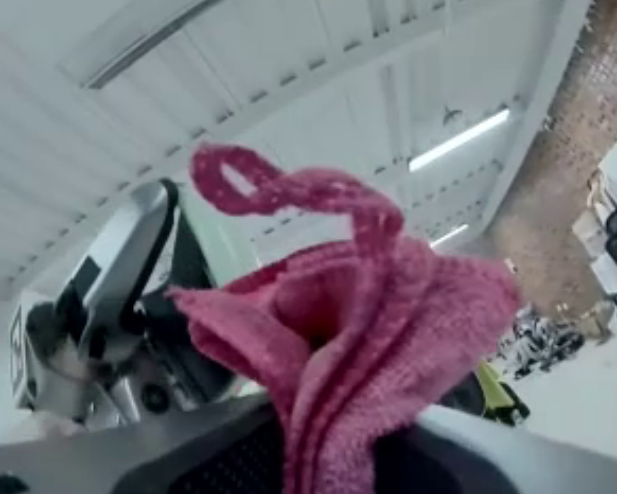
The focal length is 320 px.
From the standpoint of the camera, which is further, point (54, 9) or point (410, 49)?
point (410, 49)

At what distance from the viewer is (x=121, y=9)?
1.060 metres

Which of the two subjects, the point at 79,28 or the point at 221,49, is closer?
the point at 79,28

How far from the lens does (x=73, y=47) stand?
110.1 centimetres

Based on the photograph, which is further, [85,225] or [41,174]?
[85,225]

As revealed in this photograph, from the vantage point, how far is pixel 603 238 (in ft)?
8.826

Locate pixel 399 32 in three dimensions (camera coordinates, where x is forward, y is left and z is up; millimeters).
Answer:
(1938, -638, 1510)

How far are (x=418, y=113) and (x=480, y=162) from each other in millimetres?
2157

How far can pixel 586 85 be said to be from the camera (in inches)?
84.45

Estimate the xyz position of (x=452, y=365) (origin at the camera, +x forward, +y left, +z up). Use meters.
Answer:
(0.071, -0.034, -0.029)

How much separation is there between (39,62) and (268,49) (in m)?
1.336

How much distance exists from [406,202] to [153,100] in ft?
12.285

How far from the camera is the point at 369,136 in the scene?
297.5 cm

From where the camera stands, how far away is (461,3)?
1.857 m

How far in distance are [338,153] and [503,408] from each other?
2731 mm

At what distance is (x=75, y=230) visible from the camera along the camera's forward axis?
94.47 inches

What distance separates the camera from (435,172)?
4.161 m

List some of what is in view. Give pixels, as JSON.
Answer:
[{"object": "cloth", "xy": [342, 348]}]
